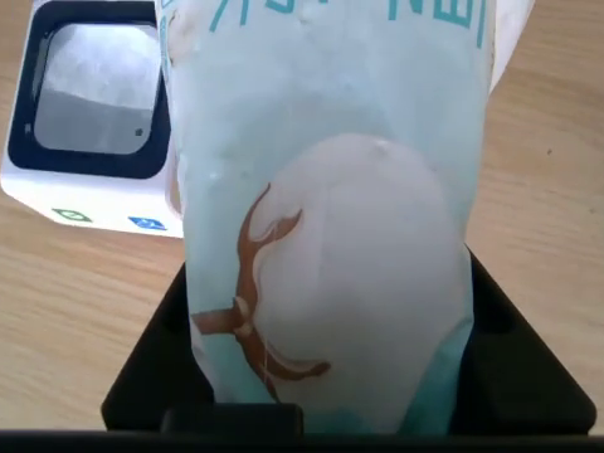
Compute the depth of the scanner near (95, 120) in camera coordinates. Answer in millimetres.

202

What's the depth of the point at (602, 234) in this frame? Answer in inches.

8.6

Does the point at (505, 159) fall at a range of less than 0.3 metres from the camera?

Yes.

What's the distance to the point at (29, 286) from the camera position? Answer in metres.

0.253

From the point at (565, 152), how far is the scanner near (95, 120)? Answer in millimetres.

250

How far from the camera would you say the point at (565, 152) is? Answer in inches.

8.9

